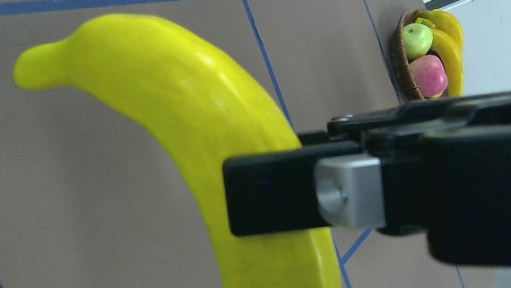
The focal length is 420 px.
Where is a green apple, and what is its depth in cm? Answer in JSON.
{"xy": [418, 36], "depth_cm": 84.9}
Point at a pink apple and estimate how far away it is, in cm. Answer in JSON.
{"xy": [428, 72], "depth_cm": 82.9}
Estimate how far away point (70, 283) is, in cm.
31.7
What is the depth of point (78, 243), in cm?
32.8
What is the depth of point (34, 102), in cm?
32.6
